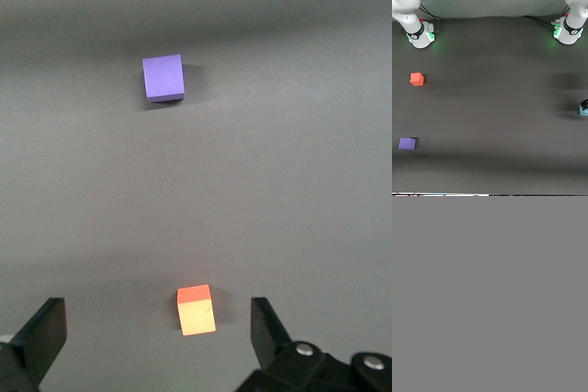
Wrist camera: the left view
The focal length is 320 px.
Question: Check whether the width of the orange block at column 196, row 310 is under 200 mm. Return a boolean.
Answer: True

